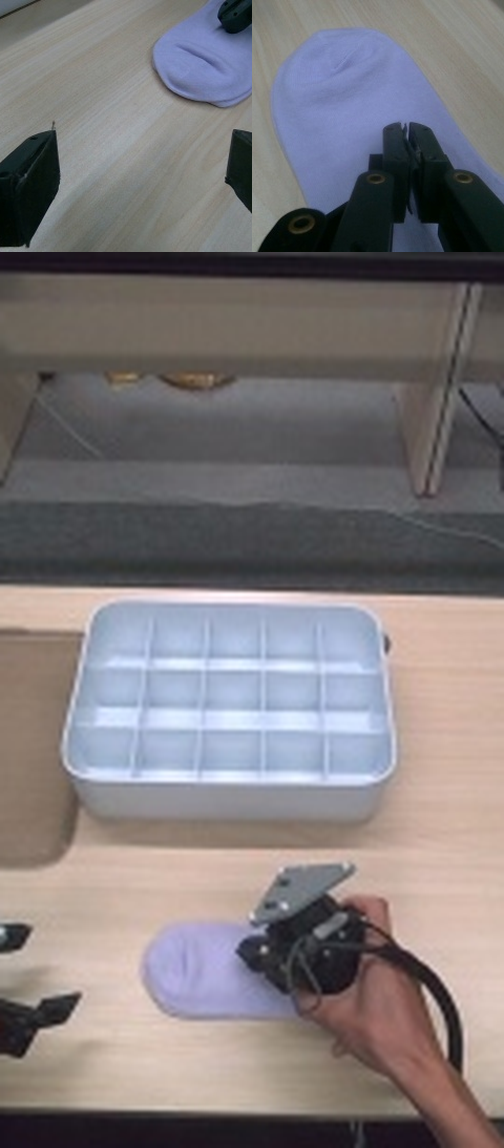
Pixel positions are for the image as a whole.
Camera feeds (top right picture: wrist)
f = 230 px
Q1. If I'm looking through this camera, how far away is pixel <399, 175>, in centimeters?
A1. That's 7.2 centimeters.

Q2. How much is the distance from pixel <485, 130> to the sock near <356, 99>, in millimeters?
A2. About 72 millimeters.

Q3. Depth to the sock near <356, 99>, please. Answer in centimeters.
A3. Its depth is about 12.8 centimeters.

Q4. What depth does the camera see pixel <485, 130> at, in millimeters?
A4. Close to 119 millimeters.

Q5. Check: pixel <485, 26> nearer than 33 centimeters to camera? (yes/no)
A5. Yes

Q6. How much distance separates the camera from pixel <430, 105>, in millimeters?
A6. Approximately 122 millimeters.

